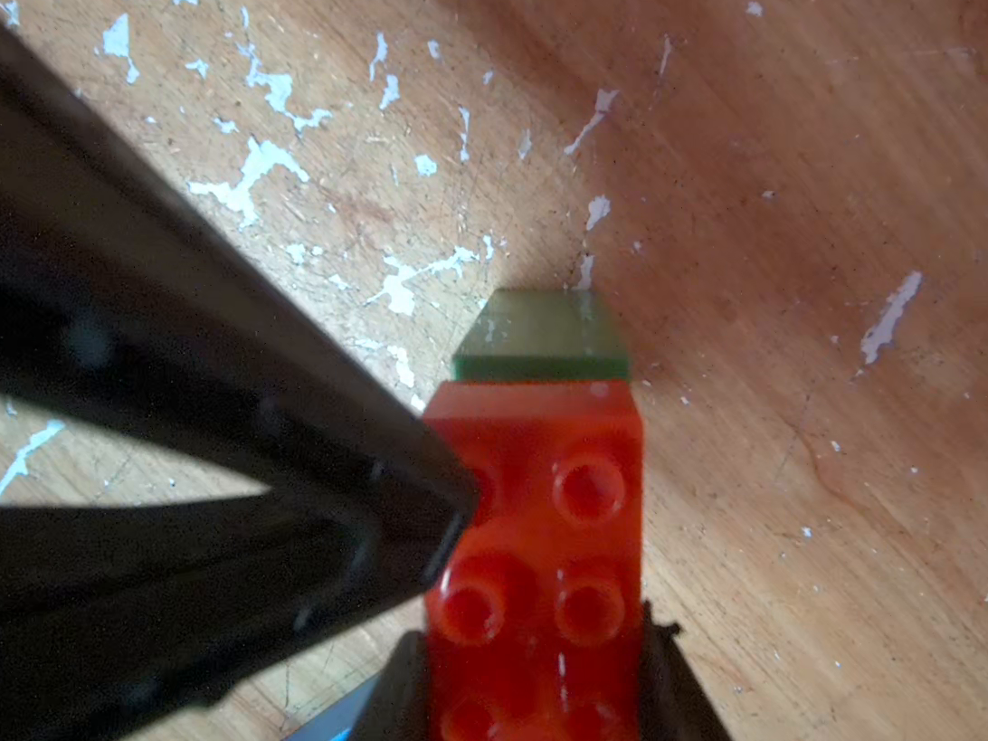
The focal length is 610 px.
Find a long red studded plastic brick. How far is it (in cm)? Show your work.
Pixel: (532, 605)
Edges: (428, 622), (642, 620)
Apparent span = sqrt((642 - 428)^2 + (622 - 620)^2) = 214 px
Physical span ≈ 2.9 cm
Distance = focal length * physical span / apparent span = 610 * 2.9 / 214 = 8.3 cm
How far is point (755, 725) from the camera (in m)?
0.199
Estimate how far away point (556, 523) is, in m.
0.082
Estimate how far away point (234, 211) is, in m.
0.180
